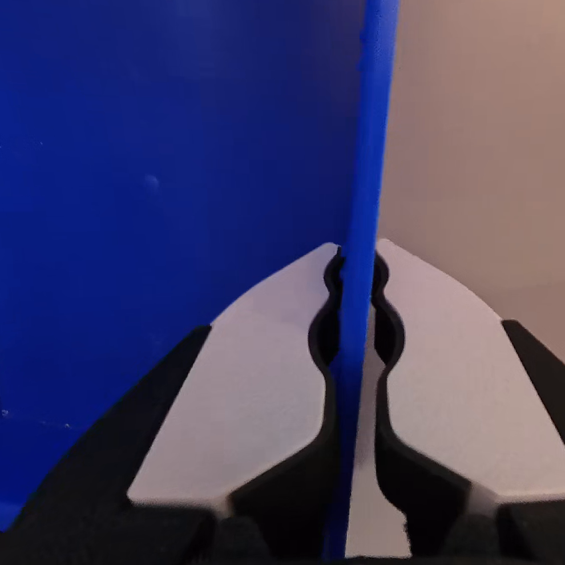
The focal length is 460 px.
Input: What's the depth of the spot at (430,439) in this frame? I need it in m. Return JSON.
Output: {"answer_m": 0.069}
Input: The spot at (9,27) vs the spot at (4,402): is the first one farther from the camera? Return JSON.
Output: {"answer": false}
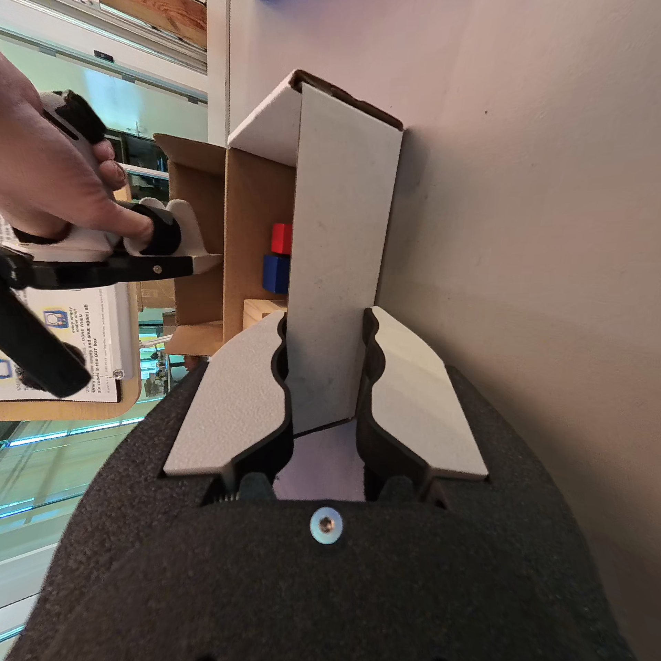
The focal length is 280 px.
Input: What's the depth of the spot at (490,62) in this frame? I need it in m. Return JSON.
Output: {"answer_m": 0.093}
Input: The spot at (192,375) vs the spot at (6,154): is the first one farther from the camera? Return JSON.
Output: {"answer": false}
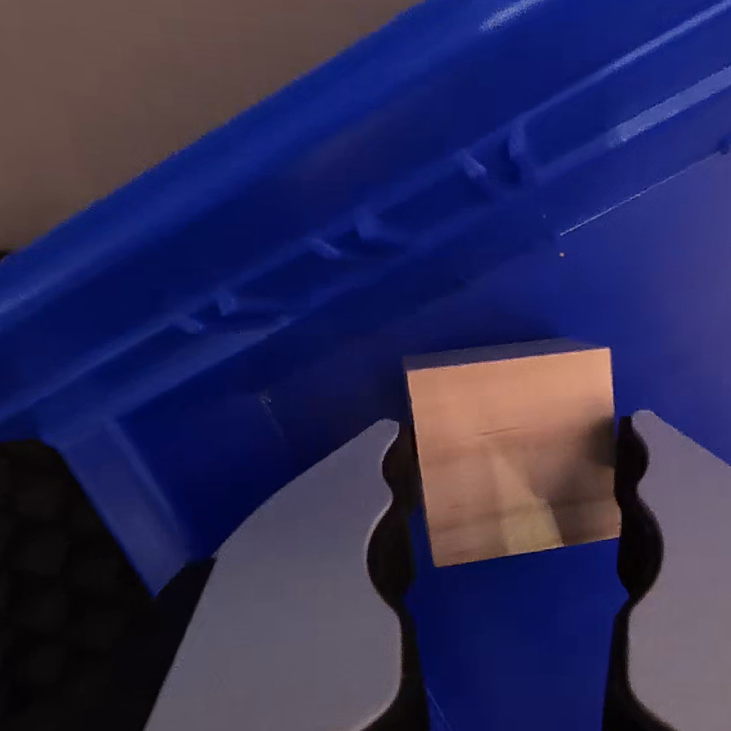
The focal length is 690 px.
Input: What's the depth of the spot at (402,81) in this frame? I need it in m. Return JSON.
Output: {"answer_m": 0.072}
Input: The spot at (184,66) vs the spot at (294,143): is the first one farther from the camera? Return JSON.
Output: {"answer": true}
